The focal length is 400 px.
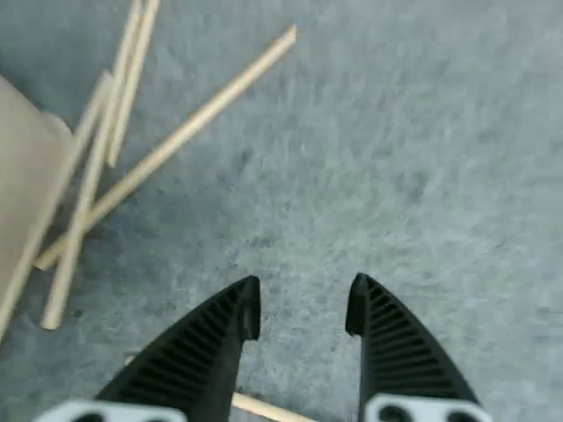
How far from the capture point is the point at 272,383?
190mm

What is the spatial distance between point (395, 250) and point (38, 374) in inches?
7.23

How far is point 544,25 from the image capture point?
0.256m

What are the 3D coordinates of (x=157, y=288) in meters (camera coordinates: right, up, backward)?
(-0.066, -0.039, -0.198)

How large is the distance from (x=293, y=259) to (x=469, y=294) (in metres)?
0.094

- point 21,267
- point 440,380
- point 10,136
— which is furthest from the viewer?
point 21,267

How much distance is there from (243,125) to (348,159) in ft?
0.206

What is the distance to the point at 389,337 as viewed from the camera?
97mm

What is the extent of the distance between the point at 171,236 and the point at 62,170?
0.068 metres

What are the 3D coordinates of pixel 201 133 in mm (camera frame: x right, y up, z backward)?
(-50, 44, -222)

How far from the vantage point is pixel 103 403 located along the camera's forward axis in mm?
75

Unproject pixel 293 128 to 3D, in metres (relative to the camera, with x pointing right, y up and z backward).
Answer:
(0.001, 0.047, -0.226)

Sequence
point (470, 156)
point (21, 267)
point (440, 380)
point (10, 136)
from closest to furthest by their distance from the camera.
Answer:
point (440, 380), point (10, 136), point (21, 267), point (470, 156)

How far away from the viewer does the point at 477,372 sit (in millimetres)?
198

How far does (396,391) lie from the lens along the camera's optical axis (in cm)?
8.0

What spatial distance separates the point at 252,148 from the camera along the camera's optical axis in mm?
221

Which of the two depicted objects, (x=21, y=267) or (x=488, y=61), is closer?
(x=21, y=267)

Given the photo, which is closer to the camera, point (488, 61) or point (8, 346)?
point (8, 346)

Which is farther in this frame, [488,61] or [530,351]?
[488,61]

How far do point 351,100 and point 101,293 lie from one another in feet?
0.559

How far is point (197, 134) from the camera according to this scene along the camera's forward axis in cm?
22.1

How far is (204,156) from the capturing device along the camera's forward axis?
8.59 inches

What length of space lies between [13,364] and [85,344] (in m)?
0.034
